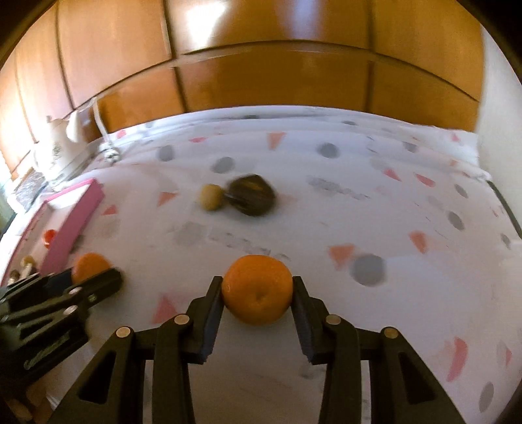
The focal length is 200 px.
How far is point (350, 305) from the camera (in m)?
0.117
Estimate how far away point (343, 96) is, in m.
0.309
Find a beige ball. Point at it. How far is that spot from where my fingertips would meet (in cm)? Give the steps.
Where the fingertips would meet: pixel (258, 282), depth: about 12.9 cm
Beige ball: pixel (211, 196), depth: about 18.2 cm
Forward = object depth - fingertip depth = 18.2 - 12.9 = 5.3 cm
Right of the fingertips: about -4.3 cm
Down from the fingertips: about -6.5 cm
Straight-line distance = sqrt(forward^2 + right^2 + down^2) = sqrt(5.3^2 + (-4.3)^2 + (-6.5)^2) = 9.4 cm
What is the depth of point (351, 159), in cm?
23.1
